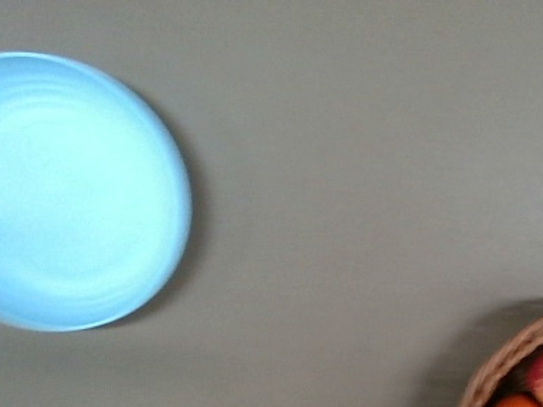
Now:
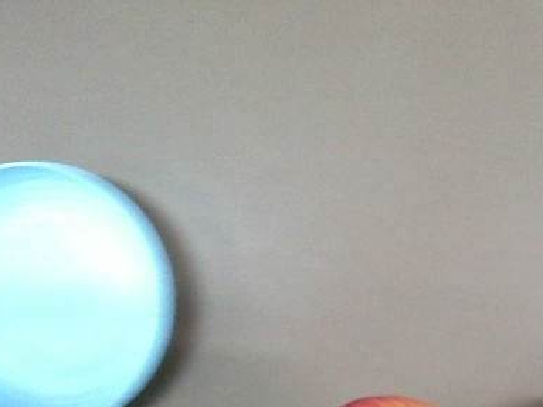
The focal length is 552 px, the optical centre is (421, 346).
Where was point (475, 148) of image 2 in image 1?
[473, 69]
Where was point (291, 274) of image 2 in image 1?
[302, 181]
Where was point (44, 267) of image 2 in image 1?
[49, 166]
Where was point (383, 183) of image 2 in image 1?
[389, 98]
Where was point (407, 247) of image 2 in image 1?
[410, 159]
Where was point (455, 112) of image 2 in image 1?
[456, 33]
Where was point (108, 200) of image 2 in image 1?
[119, 100]
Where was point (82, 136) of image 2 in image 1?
[81, 30]
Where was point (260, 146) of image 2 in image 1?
[270, 54]
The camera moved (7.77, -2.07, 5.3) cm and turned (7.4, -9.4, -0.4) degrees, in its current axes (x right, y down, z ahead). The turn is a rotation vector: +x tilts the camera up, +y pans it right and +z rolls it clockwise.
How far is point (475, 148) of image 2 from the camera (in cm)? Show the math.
Same point in image 1: (473, 69)
Lens distortion: small
Without the rotation = (473, 69) rotated by (-7.4, 9.4, 0.4) degrees = (563, 148)
Parallax in x = 563 - 475 = 88 px
Pixels from centre = 563 - 421 = 142 px
Depth = (focal length * move right - pixels from centre * move ahead) / parallax = (552 * 7.77 - 142 * 5.3) / 88 = (4289.04 - 752.6) / 88 = 3536.44 / 88 = 40.2 cm
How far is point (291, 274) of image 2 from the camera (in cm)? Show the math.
Same point in image 1: (302, 181)
Lens distortion: small
Without the rotation = (302, 181) rotated by (-7.4, 9.4, 0.4) degrees = (397, 258)
Parallax in x = 397 - 291 = 106 px
Pixels from centre = 397 - 421 = -24 px
Depth = (focal length * move right - pixels from centre * move ahead) / parallax = (552 * 7.77 - (-24) * 5.3) / 106 = (4289.04 - (-127.2)) / 106 = 4416.24 / 106 = 41.7 cm
